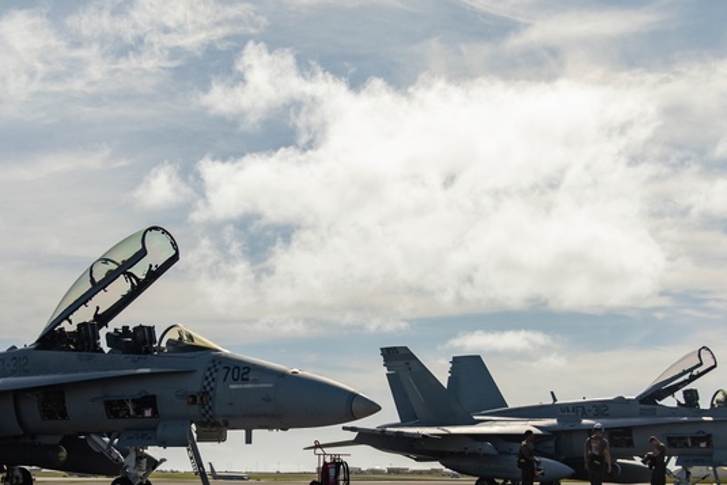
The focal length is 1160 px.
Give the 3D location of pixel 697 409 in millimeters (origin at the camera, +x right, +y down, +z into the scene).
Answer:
(10621, 5366, 37824)

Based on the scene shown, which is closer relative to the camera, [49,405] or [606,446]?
[49,405]

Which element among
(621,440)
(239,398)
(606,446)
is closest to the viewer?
(239,398)

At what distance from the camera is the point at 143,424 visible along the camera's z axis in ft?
68.9

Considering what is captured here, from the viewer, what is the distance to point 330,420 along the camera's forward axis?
19.5m

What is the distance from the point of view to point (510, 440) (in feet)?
117

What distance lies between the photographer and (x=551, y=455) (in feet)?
121

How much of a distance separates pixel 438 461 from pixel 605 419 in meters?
5.47

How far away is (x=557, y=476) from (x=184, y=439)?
15079 millimetres

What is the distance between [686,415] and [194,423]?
2128 cm

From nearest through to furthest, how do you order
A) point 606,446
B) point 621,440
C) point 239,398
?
1. point 239,398
2. point 606,446
3. point 621,440

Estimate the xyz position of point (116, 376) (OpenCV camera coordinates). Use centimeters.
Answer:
(-455, 248, 2099)

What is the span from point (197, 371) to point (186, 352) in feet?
1.97

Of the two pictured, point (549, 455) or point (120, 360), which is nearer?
point (120, 360)

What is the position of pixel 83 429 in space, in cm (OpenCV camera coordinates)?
(-539, 361, 2185)

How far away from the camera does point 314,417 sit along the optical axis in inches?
768

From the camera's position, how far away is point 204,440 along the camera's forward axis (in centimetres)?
2079

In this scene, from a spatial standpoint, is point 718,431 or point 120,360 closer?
point 120,360

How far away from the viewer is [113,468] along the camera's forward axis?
74.7ft

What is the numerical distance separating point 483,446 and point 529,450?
5.58 metres

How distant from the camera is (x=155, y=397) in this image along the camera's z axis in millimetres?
20911

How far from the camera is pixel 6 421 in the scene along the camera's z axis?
22455mm

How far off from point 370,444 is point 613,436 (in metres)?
7.72
